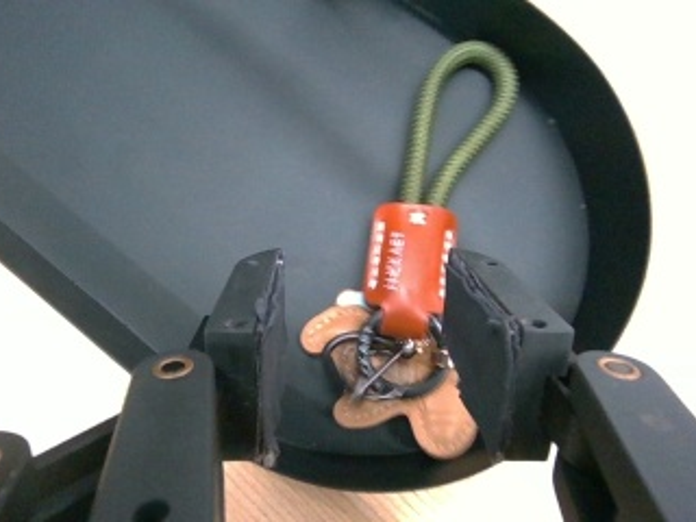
Give the depth of the black tray located at (138, 140) relative to the camera. A rough figure will do.
Answer:
~16 cm.
Report the depth value at the spot at pixel (162, 212). A rough figure will do.
Answer:
~16 cm.
Let me know the depth of the spot at pixel (664, 303). A rough figure will do.
Answer:
~16 cm.
The spot at pixel (429, 162) farther than the spot at pixel (94, 457) by? A rough figure will do.
Answer:
~10 cm.
which one is more distant the spot at pixel (79, 327) or the spot at pixel (503, 407)
Answer:
The spot at pixel (79, 327).
How far would I have to move to get from the spot at pixel (429, 162) to the black tray located at (138, 140) in a straight line? A rough figure will do.
Answer:
~10 cm.
